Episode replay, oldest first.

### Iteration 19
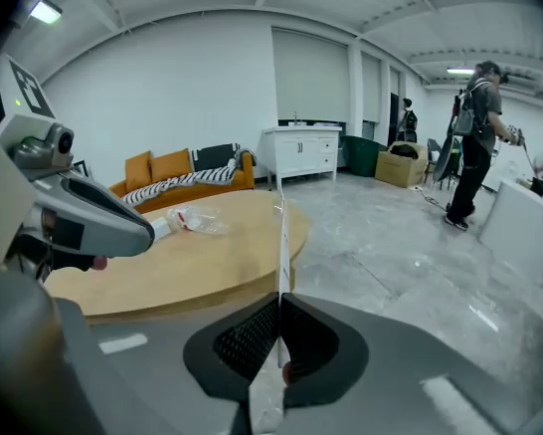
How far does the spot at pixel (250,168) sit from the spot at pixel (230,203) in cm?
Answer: roughly 112 centimetres
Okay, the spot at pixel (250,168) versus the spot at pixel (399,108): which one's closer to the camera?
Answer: the spot at pixel (250,168)
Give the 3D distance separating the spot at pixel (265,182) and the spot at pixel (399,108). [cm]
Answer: roughly 357 centimetres

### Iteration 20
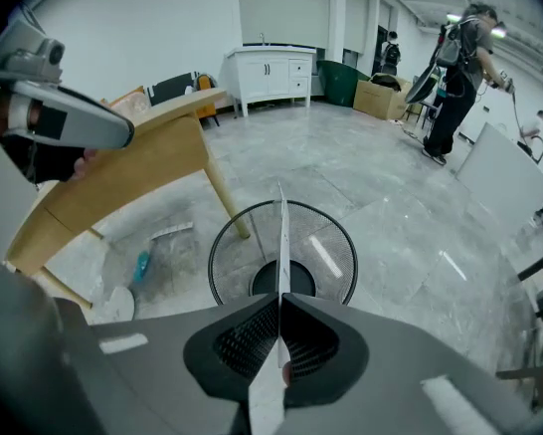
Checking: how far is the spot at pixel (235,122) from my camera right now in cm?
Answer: roughly 149 centimetres
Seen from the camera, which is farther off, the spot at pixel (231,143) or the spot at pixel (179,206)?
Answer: the spot at pixel (231,143)
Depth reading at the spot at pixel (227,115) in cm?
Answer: roughly 176 centimetres
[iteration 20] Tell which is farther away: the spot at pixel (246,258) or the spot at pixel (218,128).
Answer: the spot at pixel (218,128)
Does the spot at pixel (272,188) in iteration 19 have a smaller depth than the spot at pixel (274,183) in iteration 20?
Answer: no
